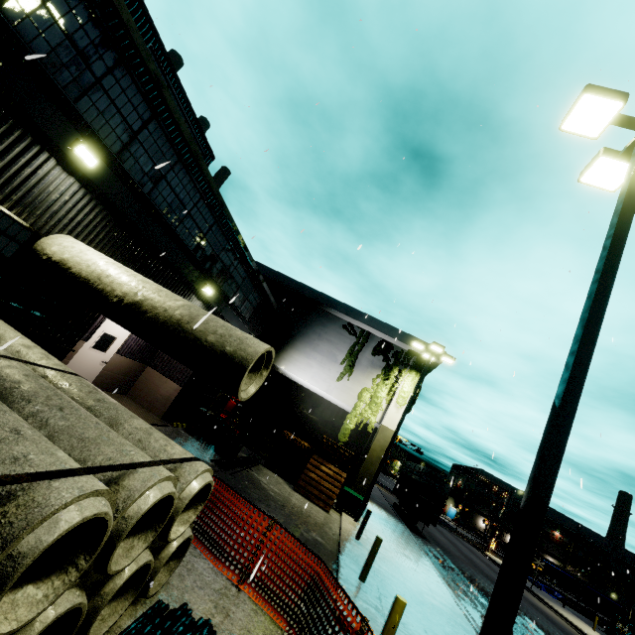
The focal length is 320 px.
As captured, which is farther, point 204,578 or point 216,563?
point 216,563

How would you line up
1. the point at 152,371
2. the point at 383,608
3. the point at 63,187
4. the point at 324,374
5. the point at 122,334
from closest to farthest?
1. the point at 63,187
2. the point at 383,608
3. the point at 122,334
4. the point at 152,371
5. the point at 324,374

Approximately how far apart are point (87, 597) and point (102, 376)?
10.9m

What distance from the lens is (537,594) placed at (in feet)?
98.9

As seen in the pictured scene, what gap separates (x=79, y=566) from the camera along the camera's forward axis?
2613mm

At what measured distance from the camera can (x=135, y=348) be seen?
43.0ft

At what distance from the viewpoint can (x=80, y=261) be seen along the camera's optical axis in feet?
20.4

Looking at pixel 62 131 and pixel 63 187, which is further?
pixel 63 187

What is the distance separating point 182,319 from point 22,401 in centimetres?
239

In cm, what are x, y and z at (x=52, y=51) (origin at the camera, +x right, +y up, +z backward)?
(-459, 461, -549)

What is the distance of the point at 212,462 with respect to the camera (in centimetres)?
1206

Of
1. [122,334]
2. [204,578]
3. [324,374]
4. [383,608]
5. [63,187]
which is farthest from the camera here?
[324,374]

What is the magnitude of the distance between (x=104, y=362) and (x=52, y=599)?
36.9 feet

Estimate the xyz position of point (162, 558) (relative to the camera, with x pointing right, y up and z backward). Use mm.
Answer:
(-2096, -3247, -4285)

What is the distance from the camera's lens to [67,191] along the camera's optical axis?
6.54m

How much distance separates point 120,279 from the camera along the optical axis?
6.02m

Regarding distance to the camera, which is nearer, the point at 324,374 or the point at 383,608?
the point at 383,608

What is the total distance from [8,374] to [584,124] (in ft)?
31.2

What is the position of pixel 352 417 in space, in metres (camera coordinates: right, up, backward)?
(2.17, -6.13, -19.52)

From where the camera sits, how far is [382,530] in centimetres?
1739

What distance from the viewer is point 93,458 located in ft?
10.7

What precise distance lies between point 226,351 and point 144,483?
236 centimetres

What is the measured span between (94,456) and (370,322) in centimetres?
1837
